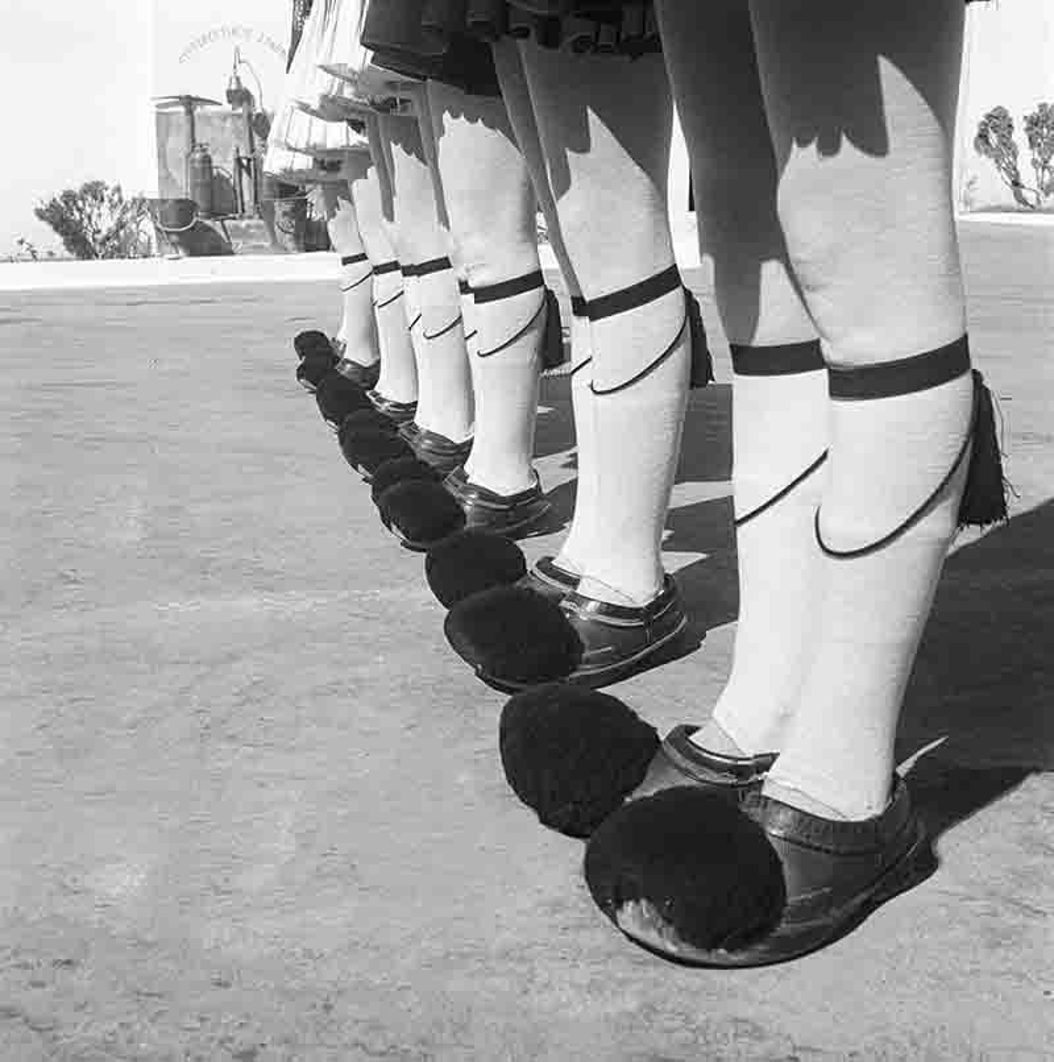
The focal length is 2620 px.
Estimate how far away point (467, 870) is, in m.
2.070
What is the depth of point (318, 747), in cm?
237.2
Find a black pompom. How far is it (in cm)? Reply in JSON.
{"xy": [688, 870], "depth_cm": 189.2}
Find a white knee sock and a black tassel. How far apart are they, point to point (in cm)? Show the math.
White knee sock: pixel (872, 594), depth ≈ 195.0 cm
Black tassel: pixel (984, 467), depth ≈ 195.9 cm
Difference in the image plane ≈ 12.8 cm
Depth difference = 195.9 - 195.0 = 0.9 cm
Distance = sqrt(difference in the image plane^2 + depth difference^2) = sqrt(12.8^2 + 0.9^2) = 12.8 cm
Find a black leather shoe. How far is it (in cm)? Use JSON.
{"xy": [748, 875], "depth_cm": 189.8}
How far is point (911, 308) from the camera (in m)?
1.917
